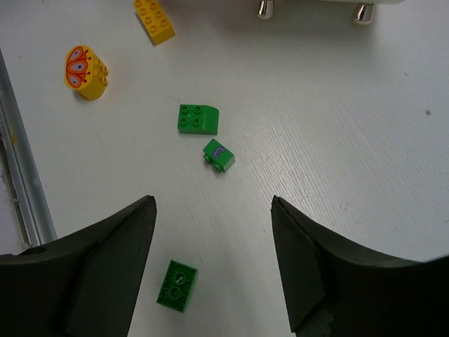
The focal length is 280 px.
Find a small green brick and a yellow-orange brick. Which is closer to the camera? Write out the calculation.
Small green brick: at (198, 119), depth ≈ 33.0 cm
Yellow-orange brick: at (150, 12), depth ≈ 36.9 cm
Comparison: 33.0 < 36.9
Answer: small green brick
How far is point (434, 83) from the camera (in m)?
0.337
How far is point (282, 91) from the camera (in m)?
0.351
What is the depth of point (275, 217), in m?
0.145
